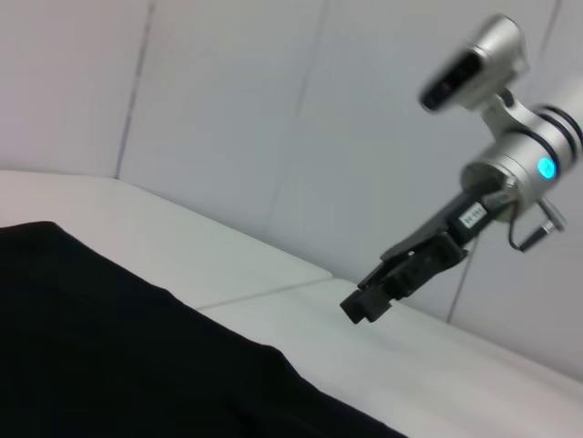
The scene depth at the point at (516, 226) is 81.8 centimeters.
The point at (82, 88) lies at roughly 101.9 centimeters from the camera.
The point at (398, 408) lies at roughly 54.0 centimeters from the camera.
Seen from the camera, the point at (178, 399) lies at a depth of 43.8 centimeters.
